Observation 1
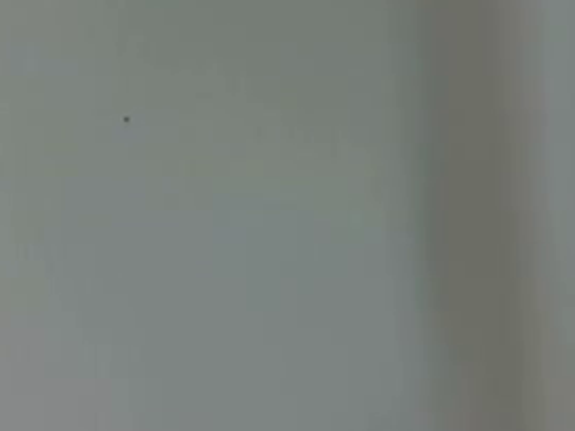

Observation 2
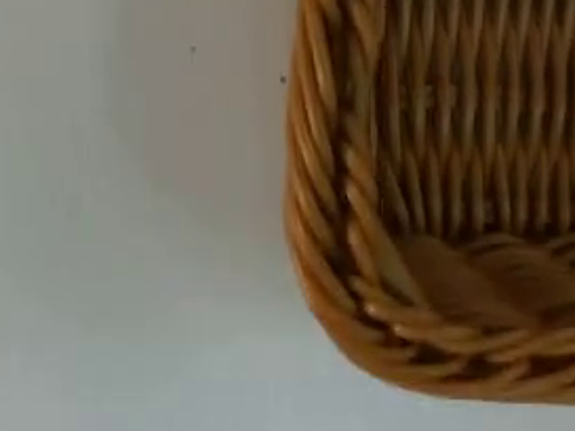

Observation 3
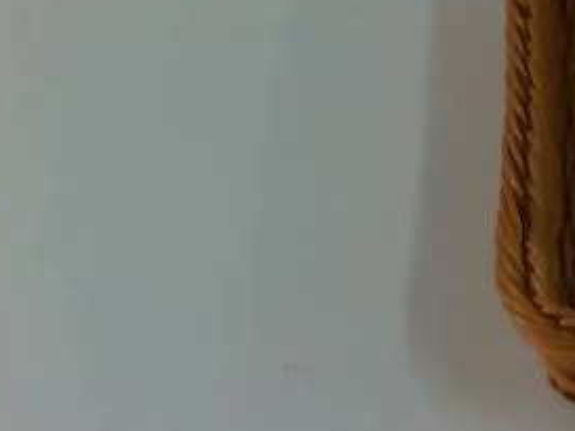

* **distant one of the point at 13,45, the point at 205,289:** The point at 13,45.
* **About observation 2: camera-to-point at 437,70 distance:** 11.6 in.
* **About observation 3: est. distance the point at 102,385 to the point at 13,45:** 7.5 in.
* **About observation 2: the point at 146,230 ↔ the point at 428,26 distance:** 3.1 in.
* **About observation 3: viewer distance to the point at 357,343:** 18.6 in.
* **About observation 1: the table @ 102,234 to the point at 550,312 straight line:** 4.8 in.
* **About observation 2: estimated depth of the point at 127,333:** 11.3 in.
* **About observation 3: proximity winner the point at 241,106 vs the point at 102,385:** The point at 102,385.
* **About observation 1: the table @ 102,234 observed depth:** 11.2 in.
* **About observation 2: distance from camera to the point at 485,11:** 11.6 in.
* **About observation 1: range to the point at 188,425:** 11.9 in.
